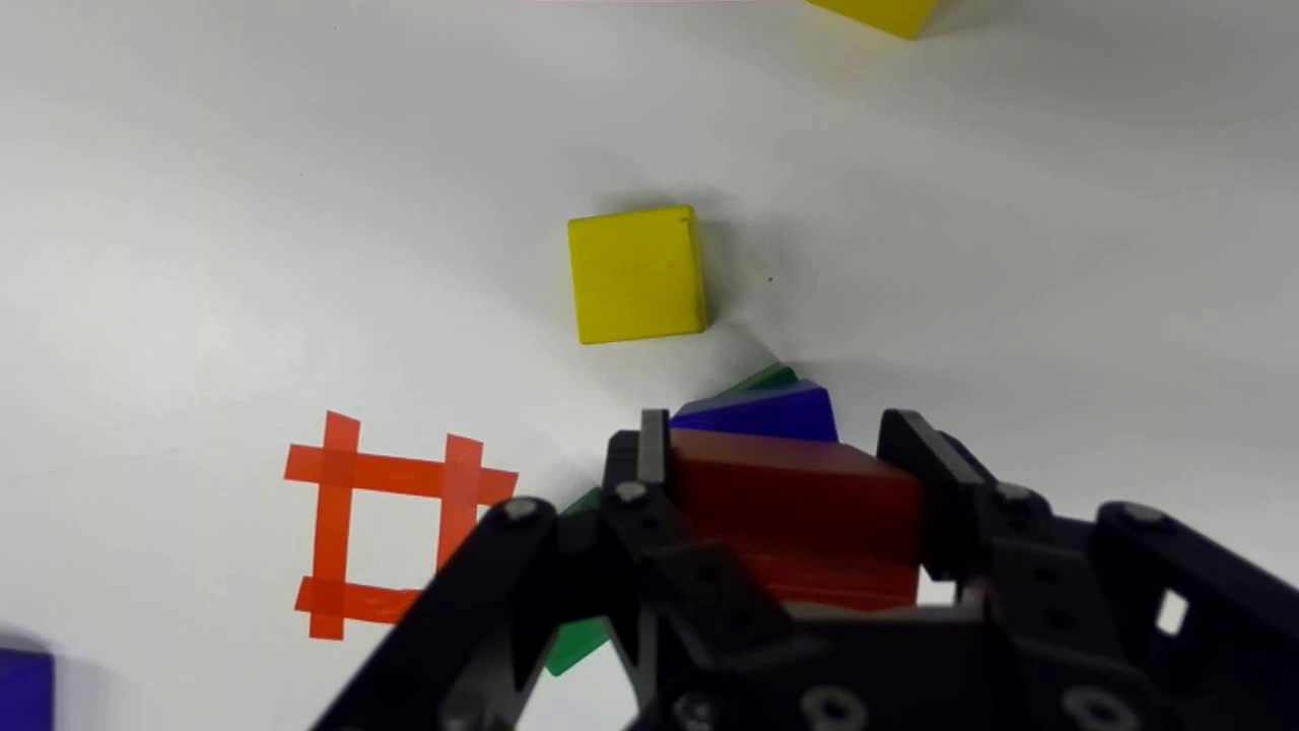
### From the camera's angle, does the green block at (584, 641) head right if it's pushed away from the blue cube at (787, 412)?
No.

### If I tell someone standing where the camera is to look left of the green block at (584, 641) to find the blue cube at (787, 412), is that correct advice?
No.

